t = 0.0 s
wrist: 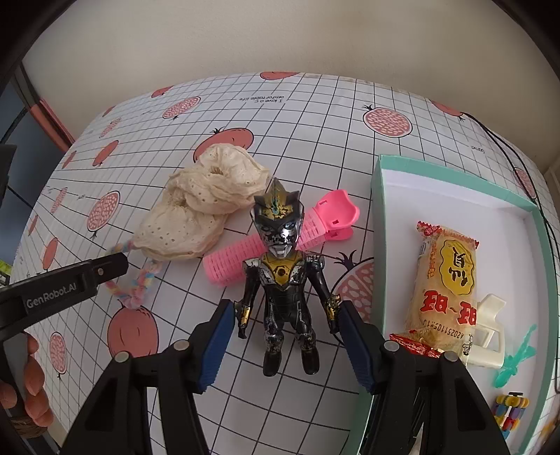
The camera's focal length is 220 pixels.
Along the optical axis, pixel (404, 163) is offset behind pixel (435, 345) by 2.3 in.
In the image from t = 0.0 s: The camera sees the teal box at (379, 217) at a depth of 5.5 in.
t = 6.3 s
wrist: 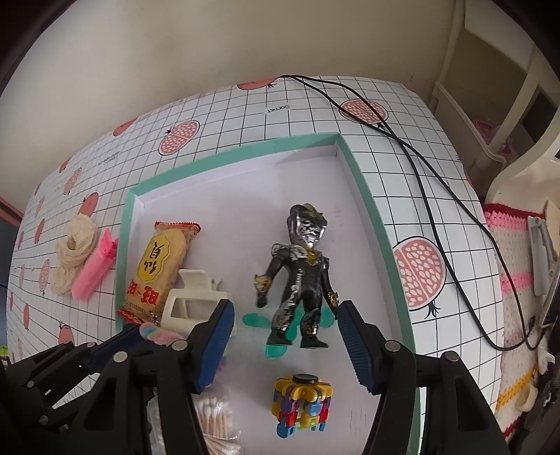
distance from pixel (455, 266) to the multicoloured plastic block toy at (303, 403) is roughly 7.0 in
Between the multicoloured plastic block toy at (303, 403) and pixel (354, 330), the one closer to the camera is pixel (354, 330).
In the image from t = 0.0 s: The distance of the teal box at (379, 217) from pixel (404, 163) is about 2.3 in.
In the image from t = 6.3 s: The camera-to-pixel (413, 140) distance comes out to 8.3 in.
